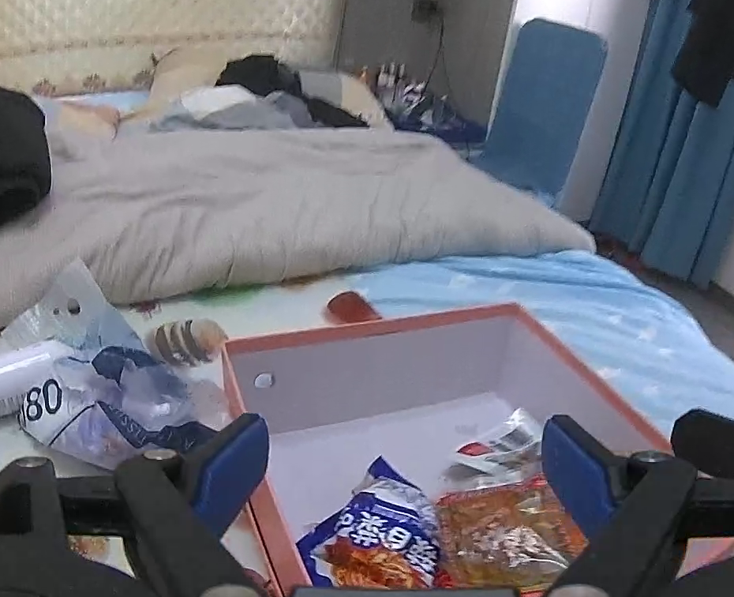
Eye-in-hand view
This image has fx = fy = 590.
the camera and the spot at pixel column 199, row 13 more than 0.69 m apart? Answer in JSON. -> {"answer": true}
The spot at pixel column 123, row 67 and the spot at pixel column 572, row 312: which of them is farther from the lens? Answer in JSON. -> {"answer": "spot at pixel column 123, row 67"}
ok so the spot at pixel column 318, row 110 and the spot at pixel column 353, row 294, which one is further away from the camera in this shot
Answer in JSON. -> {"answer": "spot at pixel column 318, row 110"}
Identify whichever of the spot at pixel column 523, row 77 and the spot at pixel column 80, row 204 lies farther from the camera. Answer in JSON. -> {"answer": "spot at pixel column 523, row 77"}
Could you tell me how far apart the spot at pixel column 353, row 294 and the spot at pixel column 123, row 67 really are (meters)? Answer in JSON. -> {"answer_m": 1.34}
